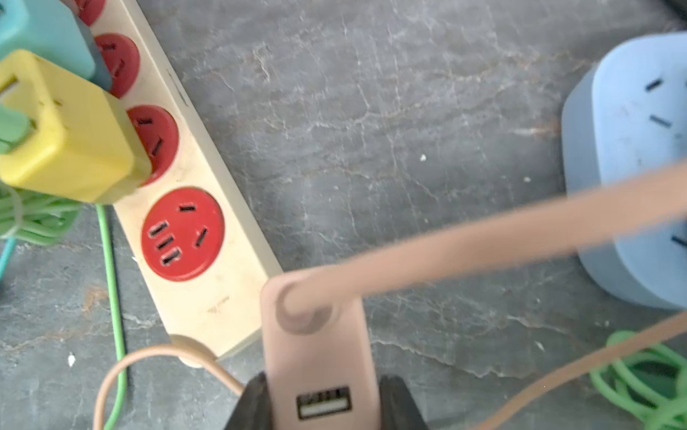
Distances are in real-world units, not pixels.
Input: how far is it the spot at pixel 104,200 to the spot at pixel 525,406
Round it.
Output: 19 cm
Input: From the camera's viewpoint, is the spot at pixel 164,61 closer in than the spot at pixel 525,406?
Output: no
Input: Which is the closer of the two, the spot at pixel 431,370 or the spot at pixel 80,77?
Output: the spot at pixel 80,77
